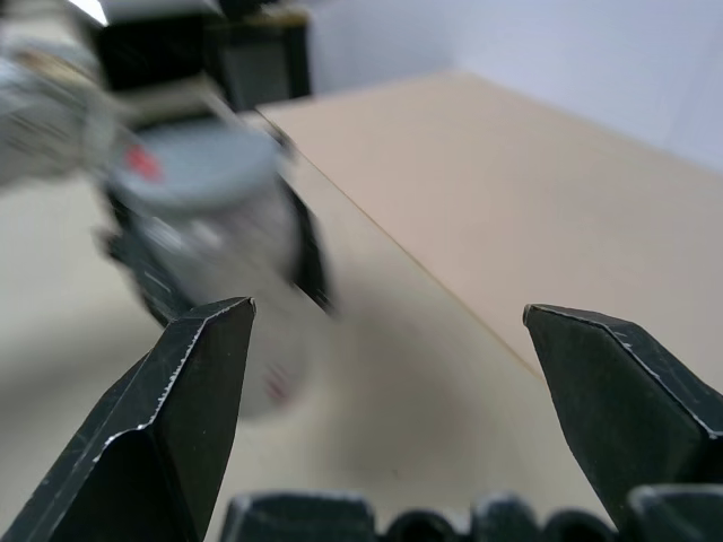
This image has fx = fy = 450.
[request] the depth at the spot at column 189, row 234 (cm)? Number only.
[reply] 12.5
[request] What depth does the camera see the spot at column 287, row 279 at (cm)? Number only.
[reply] 15.1
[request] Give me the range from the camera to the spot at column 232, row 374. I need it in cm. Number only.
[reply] 8.8
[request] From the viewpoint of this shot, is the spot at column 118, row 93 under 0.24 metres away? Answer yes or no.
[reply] Yes
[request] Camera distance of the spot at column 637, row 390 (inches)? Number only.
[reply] 2.6
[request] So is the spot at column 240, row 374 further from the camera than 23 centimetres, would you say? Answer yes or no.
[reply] No
